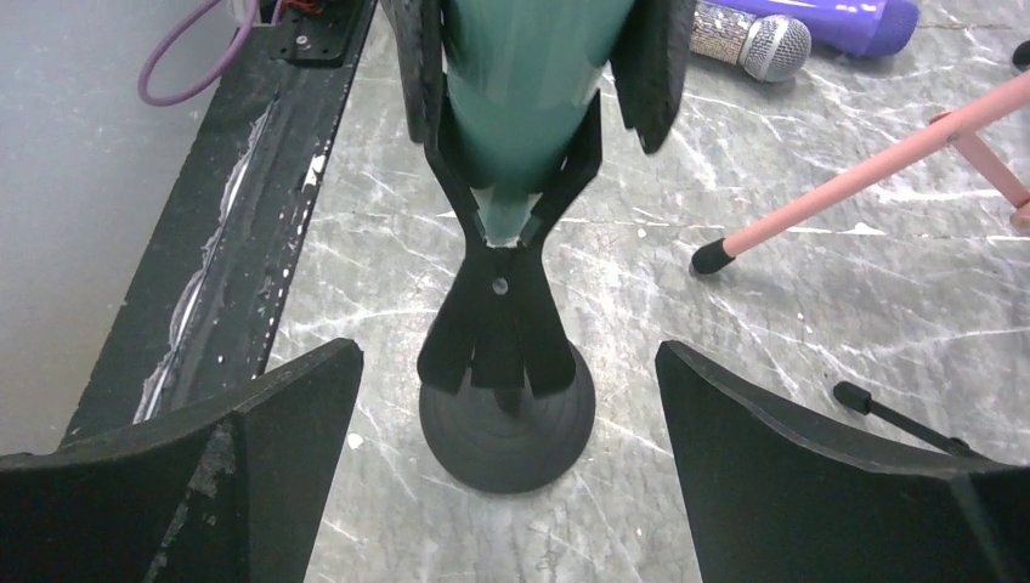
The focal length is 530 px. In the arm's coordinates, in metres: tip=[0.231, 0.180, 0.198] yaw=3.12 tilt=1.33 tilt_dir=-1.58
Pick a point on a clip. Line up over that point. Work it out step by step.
Clip: at (499, 318)
Going straight down, the gripper lands at: (504, 355)
Gap right in the picture ≈ 0.000 m
Gap up in the picture ≈ 0.004 m
Picture right, in the arm's axes = (cos(yaw), sin(yaw)) = (cos(3.12), sin(3.12)) = (-1.000, 0.022)
Picture up, in the arm's axes = (-sin(yaw), cos(yaw)) = (-0.022, -1.000)
Move = gap right × picture right + gap up × picture up = 0.000 × (-1.000, 0.022) + 0.004 × (-0.022, -1.000) = (0.000, -0.004) m
New position = tip + move = (0.231, 0.180) + (0.000, -0.004) = (0.231, 0.176) m
Length of the move = √(0.000² + (-0.004)²) = 0.004 m
Lined up to begin with (within 0.02 m)? 0.004 < 0.02, so yes
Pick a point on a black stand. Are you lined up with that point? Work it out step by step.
Black stand: at (507, 425)
Going straight down, the gripper lands at: (504, 355)
Gap right in the picture ≈ -0.013 m
Gap up in the picture ≈ 0.020 m, ignoring height (the point only appears below the landing spot because of the viewpoint)
Picture right, in the arm's axes = (cos(yaw), sin(yaw)) = (cos(3.12), sin(3.12)) = (-1.000, 0.022)
Picture up, in the arm's axes = (-sin(yaw), cos(yaw)) = (-0.022, -1.000)
Move = gap right × picture right + gap up × picture up = -0.013 × (-1.000, 0.022) + 0.020 × (-0.022, -1.000) = (0.013, -0.020) m
New position = tip + move = (0.231, 0.180) + (0.013, -0.020) = (0.244, 0.160) m
Length of the move = √(0.013² + (-0.020)²) = 0.024 m
Lined up (within 0.02 m)? 0.024 ≥ 0.02, so no
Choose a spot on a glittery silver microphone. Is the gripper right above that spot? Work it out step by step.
Glittery silver microphone: at (751, 41)
Going straight down, the gripper lands at: (504, 355)
Gap right in the picture ≈ 0.179 m
Gap up in the picture ≈ 0.317 m
Picture right, in the arm's axes = (cos(yaw), sin(yaw)) = (cos(3.12), sin(3.12)) = (-1.000, 0.022)
Picture up, in the arm's axes = (-sin(yaw), cos(yaw)) = (-0.022, -1.000)
Move = gap right × picture right + gap up × picture up = 0.179 × (-1.000, 0.022) + 0.317 × (-0.022, -1.000) = (-0.186, -0.313) m
New position = tip + move = (0.231, 0.180) + (-0.186, -0.313) = (0.045, -0.133) m
Length of the move = √((-0.186)² + (-0.313)²) = 0.364 m
Lined up (within 0.02 m)? 0.364 ≥ 0.02, so no
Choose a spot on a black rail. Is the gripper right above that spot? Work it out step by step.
Black rail: at (243, 207)
Going straight down, the gripper lands at: (504, 355)
Gap right in the picture ≈ -0.227 m
Gap up in the picture ≈ 0.192 m
Picture right, in the arm's axes = (cos(yaw), sin(yaw)) = (cos(3.12), sin(3.12)) = (-1.000, 0.022)
Picture up, in the arm's axes = (-sin(yaw), cos(yaw)) = (-0.022, -1.000)
Move = gap right × picture right + gap up × picture up = -0.227 × (-1.000, 0.022) + 0.192 × (-0.022, -1.000) = (0.223, -0.197) m
New position = tip + move = (0.231, 0.180) + (0.223, -0.197) = (0.454, -0.017) m
Length of the move = √(0.223² + (-0.197)²) = 0.298 m
Lined up (within 0.02 m)? 0.298 ≥ 0.02, so no
